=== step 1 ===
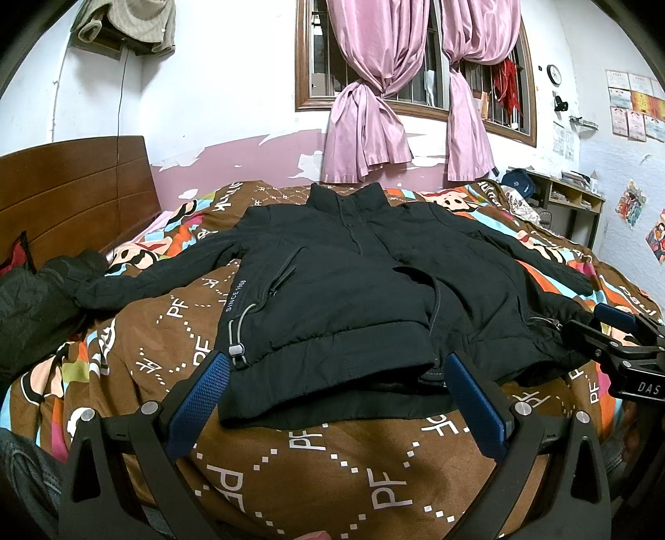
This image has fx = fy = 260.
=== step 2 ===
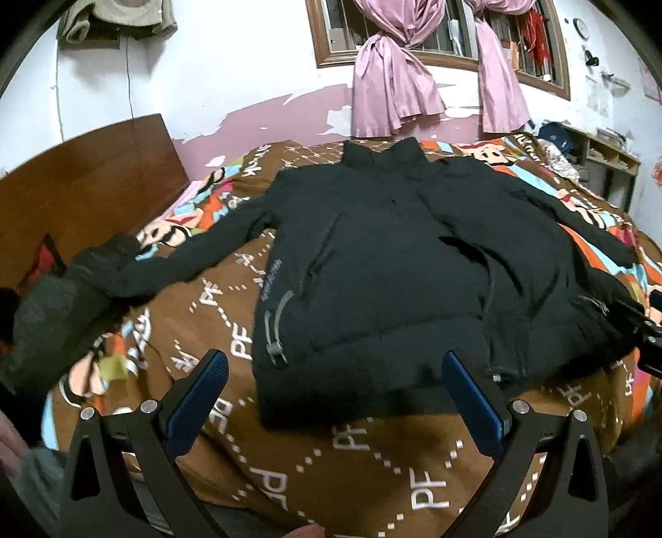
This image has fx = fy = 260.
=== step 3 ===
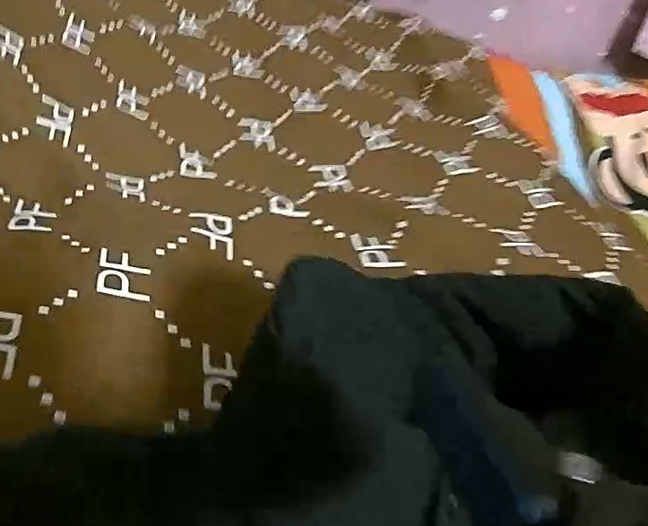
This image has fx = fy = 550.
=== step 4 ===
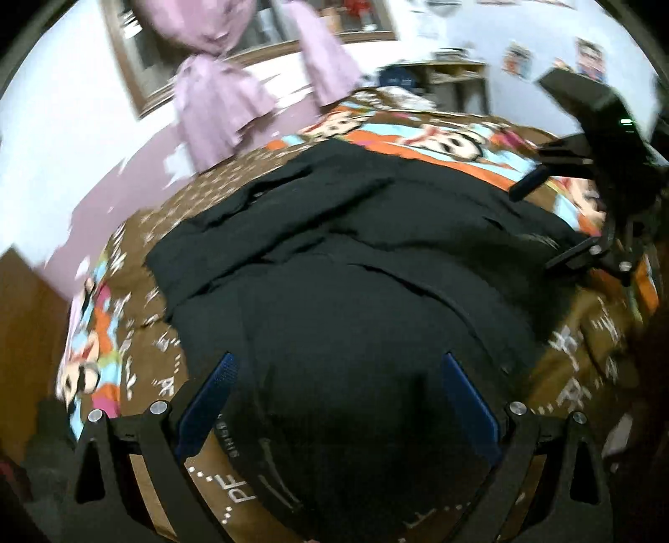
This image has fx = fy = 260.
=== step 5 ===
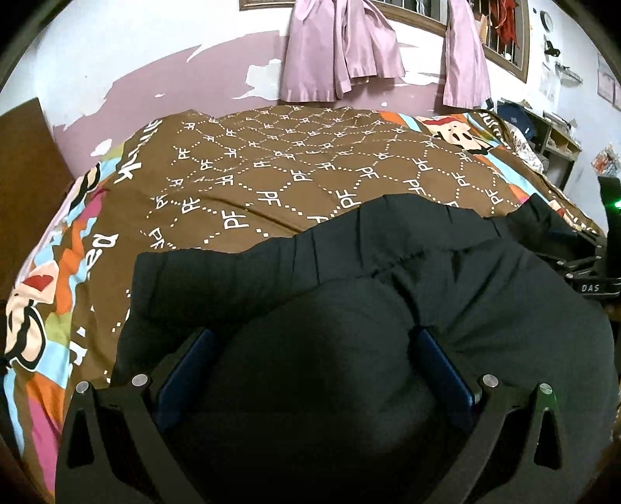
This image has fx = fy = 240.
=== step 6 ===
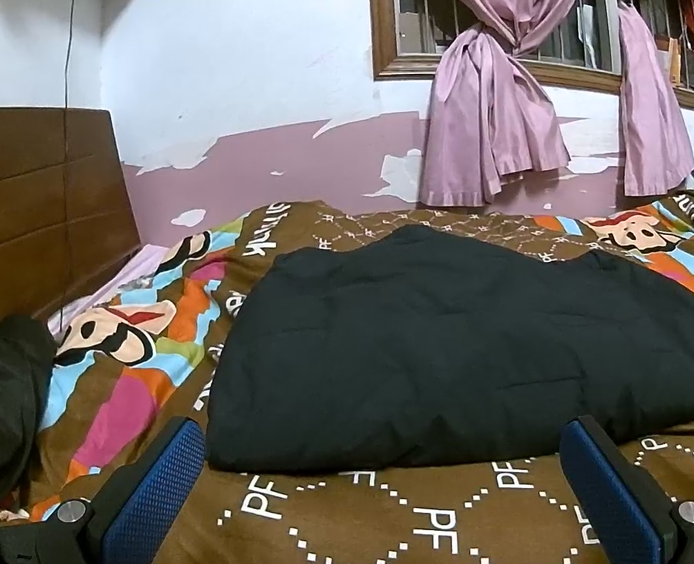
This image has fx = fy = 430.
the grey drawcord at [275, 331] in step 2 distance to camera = 17.2 cm
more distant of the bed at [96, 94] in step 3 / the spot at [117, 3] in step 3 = the spot at [117, 3] in step 3
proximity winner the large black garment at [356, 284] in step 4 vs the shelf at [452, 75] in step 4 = the large black garment
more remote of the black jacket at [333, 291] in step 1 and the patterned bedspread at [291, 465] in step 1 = the black jacket
